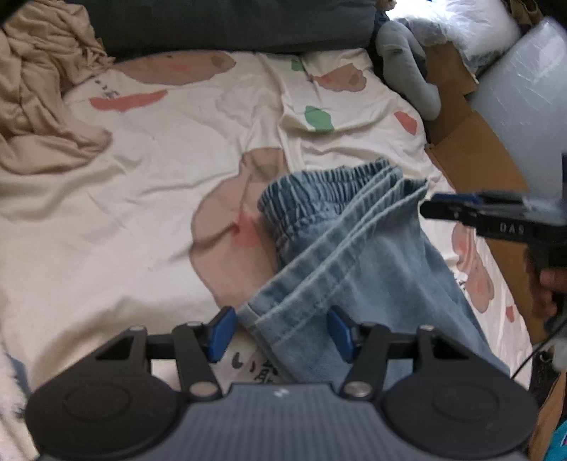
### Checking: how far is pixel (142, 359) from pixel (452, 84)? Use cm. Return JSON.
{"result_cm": 89.2}

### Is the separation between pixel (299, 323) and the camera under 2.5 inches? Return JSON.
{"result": false}

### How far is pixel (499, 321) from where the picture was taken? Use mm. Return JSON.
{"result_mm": 403}

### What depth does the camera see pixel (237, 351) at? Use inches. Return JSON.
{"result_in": 6.5}

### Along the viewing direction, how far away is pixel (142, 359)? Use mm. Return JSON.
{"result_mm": 68}

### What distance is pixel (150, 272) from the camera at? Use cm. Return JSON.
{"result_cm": 14.2}

